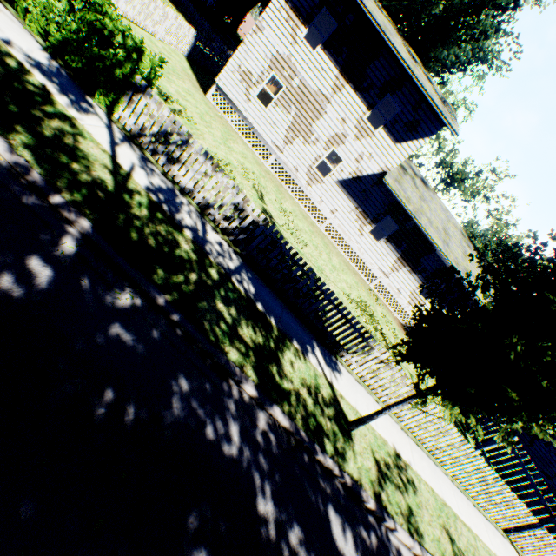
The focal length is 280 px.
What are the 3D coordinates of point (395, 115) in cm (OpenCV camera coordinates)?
(607, -835, 1433)

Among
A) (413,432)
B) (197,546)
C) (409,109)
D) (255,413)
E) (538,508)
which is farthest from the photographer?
(538,508)

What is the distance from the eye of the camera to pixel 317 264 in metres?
12.8

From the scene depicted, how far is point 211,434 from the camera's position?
4.09 metres

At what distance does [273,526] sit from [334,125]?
651 inches

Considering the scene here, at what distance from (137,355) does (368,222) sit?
1535 centimetres

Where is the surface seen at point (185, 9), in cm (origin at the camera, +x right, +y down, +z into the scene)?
(-1090, -3157, 3275)

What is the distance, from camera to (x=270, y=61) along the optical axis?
14.6 meters

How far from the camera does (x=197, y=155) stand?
7.17 meters

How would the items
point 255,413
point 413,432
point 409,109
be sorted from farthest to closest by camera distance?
point 409,109
point 413,432
point 255,413

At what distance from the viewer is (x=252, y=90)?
602 inches

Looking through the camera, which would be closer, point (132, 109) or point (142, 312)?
point (142, 312)

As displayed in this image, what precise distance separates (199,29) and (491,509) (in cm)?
4762

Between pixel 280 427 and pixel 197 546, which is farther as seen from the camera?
pixel 280 427

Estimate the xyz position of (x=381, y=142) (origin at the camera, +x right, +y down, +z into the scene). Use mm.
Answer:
(5572, -7251, 14922)

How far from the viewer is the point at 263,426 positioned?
4.91 metres

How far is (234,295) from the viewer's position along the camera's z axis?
251 inches

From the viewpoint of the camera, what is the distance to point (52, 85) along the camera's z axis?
19.8 feet

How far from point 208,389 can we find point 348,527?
11.8 feet

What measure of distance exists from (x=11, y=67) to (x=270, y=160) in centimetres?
1238

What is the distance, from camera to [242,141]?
1633cm

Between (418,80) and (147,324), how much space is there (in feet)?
49.7

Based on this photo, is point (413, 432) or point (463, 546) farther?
point (413, 432)
